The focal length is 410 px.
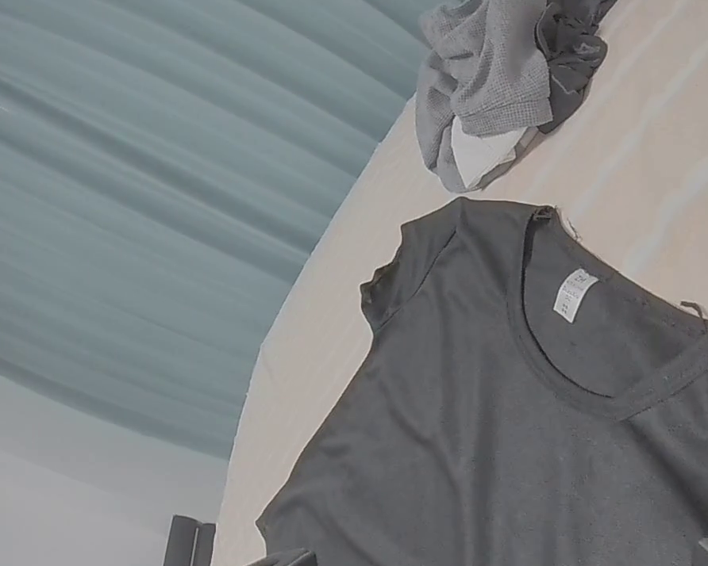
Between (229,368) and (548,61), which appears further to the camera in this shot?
(229,368)

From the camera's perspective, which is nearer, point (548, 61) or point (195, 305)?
point (548, 61)

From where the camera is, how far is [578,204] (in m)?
0.257

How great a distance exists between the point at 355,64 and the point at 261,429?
1.263 metres

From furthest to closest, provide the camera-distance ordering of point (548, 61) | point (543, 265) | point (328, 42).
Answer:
point (328, 42)
point (548, 61)
point (543, 265)

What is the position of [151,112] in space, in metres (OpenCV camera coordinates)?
(-0.816, -0.664, 1.593)

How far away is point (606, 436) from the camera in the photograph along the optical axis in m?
0.150

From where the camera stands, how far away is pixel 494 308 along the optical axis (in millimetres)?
283

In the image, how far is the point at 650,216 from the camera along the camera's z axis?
0.189 metres

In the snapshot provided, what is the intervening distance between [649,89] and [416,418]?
0.312 m

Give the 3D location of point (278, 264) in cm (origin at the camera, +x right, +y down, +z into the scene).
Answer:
(-33.3, -8.4, 190.0)

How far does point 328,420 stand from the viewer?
524 mm

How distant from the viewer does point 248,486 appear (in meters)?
0.889

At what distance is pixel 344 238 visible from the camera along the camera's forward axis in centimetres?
105.5

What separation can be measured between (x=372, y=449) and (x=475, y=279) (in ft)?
0.611

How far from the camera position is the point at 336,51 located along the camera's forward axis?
1.469 meters

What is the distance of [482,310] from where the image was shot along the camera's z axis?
29.8 cm

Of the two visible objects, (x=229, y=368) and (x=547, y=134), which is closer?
(x=547, y=134)

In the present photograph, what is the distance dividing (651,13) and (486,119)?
0.611ft

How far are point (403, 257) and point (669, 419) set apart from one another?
0.413 meters

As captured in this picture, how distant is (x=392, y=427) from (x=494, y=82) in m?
0.315

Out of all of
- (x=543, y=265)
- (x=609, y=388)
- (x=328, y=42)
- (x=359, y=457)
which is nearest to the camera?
(x=609, y=388)

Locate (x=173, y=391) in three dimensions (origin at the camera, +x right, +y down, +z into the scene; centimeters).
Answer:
(-105.0, 57.3, 232.6)
